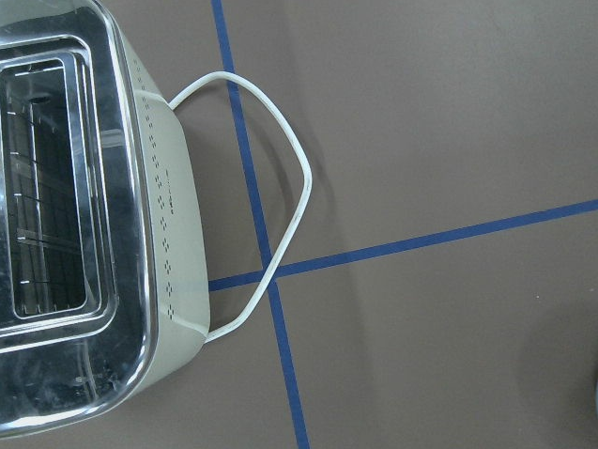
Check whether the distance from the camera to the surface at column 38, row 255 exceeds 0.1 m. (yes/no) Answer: yes
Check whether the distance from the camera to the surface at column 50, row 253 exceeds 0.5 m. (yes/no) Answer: no
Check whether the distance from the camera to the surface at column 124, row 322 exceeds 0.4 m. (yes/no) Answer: no
